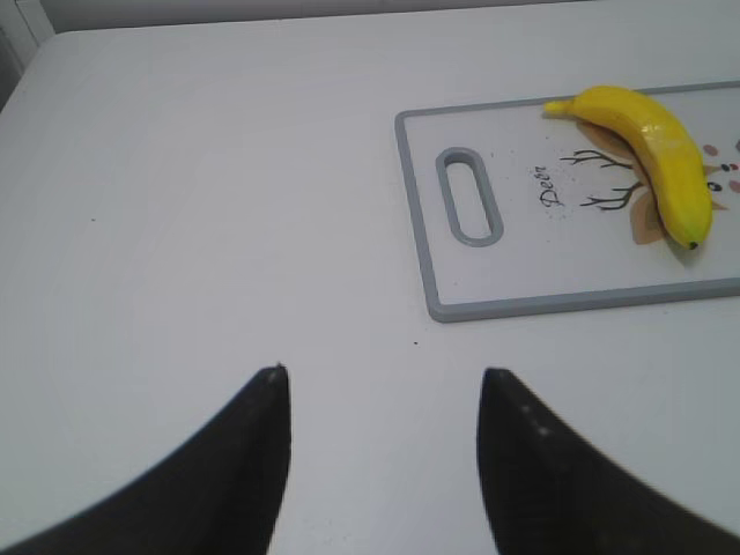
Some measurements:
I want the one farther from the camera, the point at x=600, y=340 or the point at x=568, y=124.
the point at x=568, y=124
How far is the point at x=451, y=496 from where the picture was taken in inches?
13 inches
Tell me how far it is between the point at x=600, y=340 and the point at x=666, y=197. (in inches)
5 inches
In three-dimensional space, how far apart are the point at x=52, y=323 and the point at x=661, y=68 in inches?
23 inches
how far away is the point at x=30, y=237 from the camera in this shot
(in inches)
18 inches
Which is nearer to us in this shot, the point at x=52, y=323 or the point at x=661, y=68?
the point at x=52, y=323
